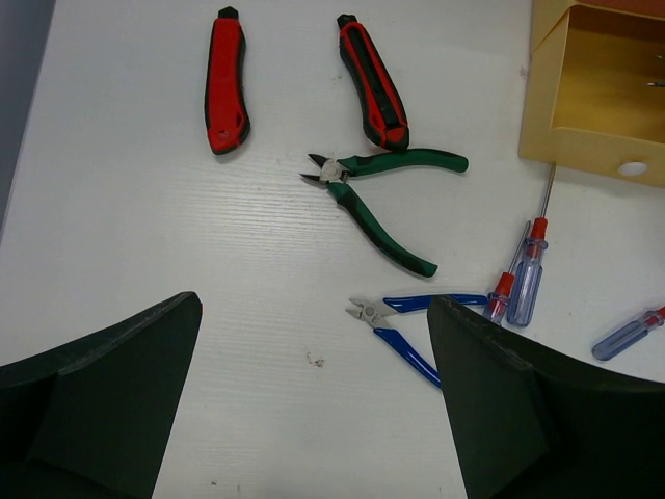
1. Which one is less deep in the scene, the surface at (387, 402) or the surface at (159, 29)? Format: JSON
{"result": "surface at (387, 402)"}
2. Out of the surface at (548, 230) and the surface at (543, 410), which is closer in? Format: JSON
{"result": "surface at (543, 410)"}
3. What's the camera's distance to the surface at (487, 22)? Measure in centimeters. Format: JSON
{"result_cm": 42.0}
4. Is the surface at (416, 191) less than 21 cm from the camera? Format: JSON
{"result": false}
